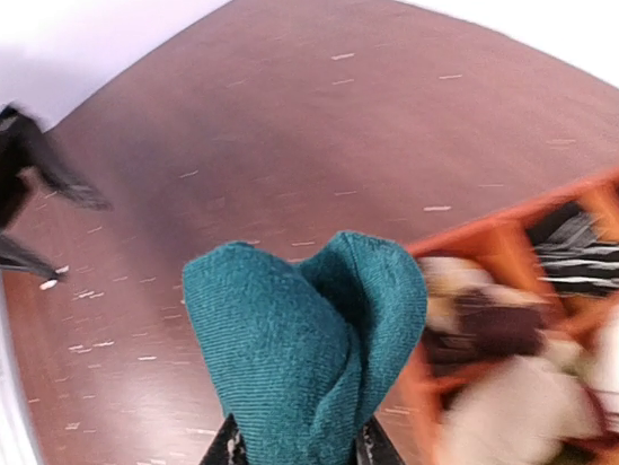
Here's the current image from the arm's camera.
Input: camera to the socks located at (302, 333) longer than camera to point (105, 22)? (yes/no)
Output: no
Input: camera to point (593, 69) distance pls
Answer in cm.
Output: Point (593, 69) has a depth from the camera of 34.5 cm.
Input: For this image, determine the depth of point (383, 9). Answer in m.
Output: The camera is separated from point (383, 9) by 0.496 m.
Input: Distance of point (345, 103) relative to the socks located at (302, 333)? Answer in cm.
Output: Straight-line distance, the socks located at (302, 333) to point (345, 103): 35.7 cm.
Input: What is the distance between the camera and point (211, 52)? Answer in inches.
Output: Point (211, 52) lies at roughly 21.0 in from the camera.
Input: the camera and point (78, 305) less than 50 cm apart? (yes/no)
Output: yes
